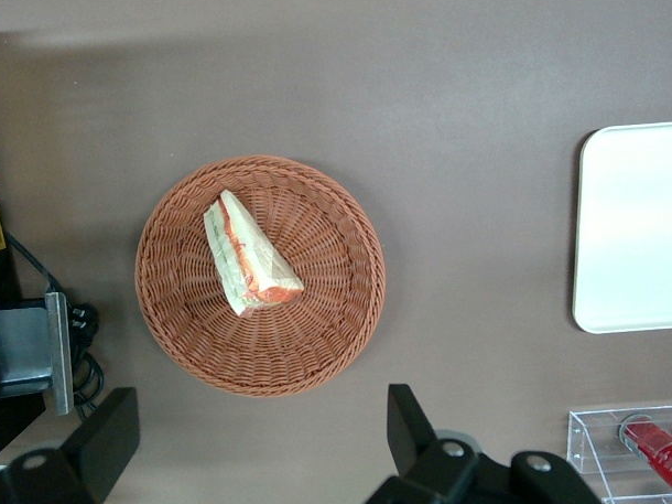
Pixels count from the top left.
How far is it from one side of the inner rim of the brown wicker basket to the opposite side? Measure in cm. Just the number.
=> 27.4
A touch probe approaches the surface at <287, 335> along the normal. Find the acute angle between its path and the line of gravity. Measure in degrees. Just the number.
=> 4
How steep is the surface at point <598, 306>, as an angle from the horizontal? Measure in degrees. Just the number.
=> 0
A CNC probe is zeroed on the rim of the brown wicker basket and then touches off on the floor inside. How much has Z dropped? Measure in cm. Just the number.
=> 4.3
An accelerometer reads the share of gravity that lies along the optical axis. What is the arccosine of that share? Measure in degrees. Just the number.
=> 13
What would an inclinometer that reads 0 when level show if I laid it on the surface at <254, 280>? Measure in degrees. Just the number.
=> 38
